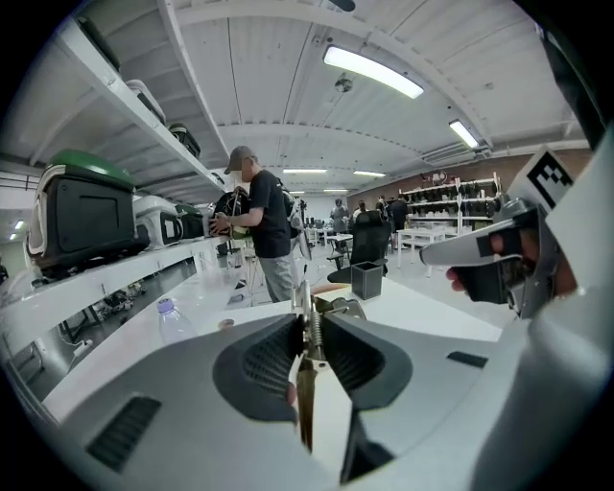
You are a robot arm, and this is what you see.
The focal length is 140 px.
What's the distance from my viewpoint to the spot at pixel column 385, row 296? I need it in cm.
approx. 50.1 centimetres
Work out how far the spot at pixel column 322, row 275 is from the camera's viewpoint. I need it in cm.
approx. 274.3 centimetres
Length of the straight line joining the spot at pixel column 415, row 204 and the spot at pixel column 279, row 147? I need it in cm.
approx. 394.0 centimetres
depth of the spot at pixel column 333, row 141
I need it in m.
approx. 2.680 metres
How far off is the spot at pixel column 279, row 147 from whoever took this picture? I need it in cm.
approx. 277.4 centimetres
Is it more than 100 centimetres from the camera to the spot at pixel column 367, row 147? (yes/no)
yes
